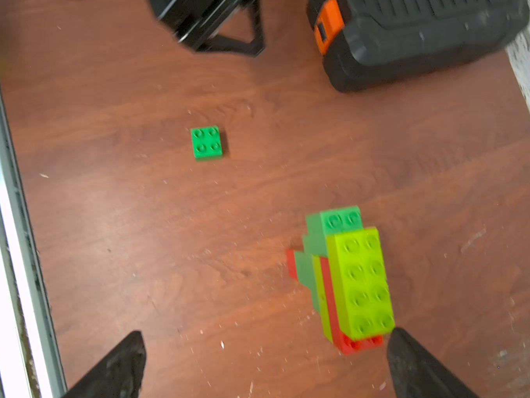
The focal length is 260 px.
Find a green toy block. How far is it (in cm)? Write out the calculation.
Pixel: (357, 269)
Edge pixels: (333, 289), (386, 279)
Size in the image = √((386 − 333)² + (289 − 279)²) = 54 px
Physical size ≈ 3.6 cm
Distance = focal length × physical size / size in the image = 260 × 3.6 / 54 = 17.3 cm
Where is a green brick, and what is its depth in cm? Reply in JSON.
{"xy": [332, 221], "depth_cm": 19.6}
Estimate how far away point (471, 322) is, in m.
0.36
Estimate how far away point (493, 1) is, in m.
0.33
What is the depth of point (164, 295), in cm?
29.2
